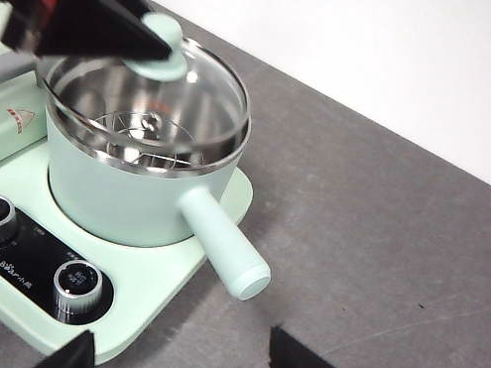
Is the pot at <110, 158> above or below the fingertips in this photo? above
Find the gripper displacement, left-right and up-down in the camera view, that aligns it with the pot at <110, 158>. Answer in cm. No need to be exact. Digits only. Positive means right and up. (-5, 1)
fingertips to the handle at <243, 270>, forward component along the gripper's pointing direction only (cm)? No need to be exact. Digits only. 15
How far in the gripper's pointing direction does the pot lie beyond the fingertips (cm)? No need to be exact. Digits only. 19
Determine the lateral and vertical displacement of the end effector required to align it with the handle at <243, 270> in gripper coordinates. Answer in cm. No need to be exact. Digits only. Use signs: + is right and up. (4, -5)
